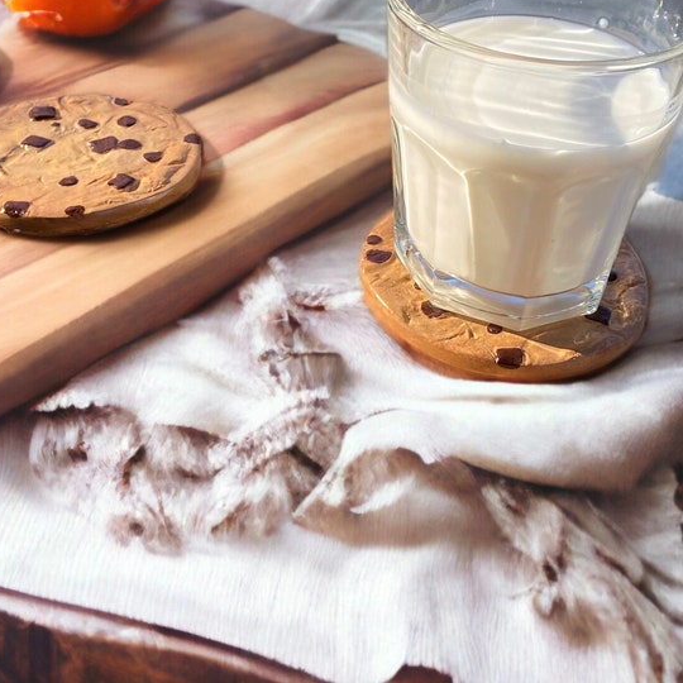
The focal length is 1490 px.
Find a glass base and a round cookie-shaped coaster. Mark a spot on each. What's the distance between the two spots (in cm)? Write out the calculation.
Glass base: at (496, 301), depth ≈ 51.7 cm
Round cookie-shaped coaster: at (496, 342), depth ≈ 50.6 cm
Offset in the image plane ≈ 1.4 cm
Depth offset = 51.7 − 50.6 = 1.1 cm
Straight-line distance = √(offset in the image plane² + depth offset²) = √(1.4² + 1.1²) = 1.8 cm
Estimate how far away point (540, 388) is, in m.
0.495
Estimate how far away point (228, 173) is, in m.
0.594
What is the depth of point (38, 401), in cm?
49.8
